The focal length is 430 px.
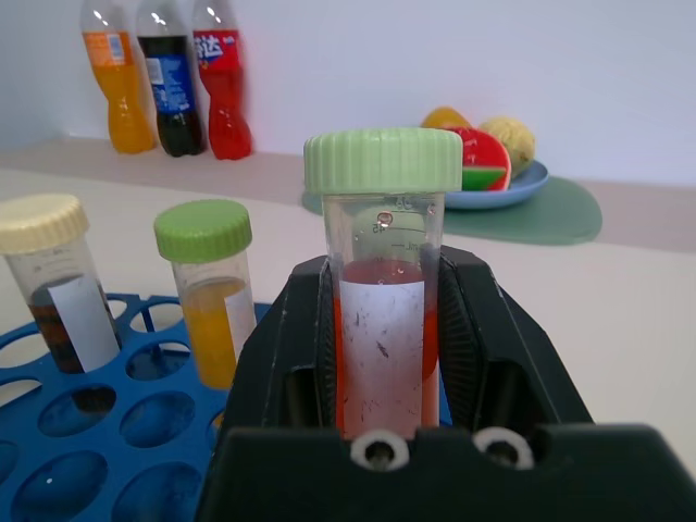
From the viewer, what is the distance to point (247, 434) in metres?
0.059

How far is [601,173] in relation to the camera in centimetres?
54.2

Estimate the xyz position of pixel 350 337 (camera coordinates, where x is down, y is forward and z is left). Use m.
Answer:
(0.016, 0.091, -0.002)

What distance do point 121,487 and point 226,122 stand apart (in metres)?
0.595

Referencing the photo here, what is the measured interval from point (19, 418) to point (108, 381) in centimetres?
3.2

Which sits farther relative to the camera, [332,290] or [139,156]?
[139,156]

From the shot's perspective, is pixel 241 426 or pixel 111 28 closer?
pixel 241 426

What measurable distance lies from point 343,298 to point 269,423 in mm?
32

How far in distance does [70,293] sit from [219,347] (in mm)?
63

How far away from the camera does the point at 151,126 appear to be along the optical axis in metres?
0.727

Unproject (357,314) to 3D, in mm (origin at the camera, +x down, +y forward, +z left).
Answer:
(11, 89, -3)

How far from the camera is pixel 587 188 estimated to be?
20.08 inches

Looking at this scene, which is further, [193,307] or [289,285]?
[193,307]

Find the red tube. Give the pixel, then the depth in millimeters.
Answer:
(383, 327), 88 millimeters

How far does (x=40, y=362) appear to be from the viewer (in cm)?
19.3

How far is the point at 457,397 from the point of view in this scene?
7.9cm

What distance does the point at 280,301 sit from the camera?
8.2 centimetres

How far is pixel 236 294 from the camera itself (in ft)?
0.520
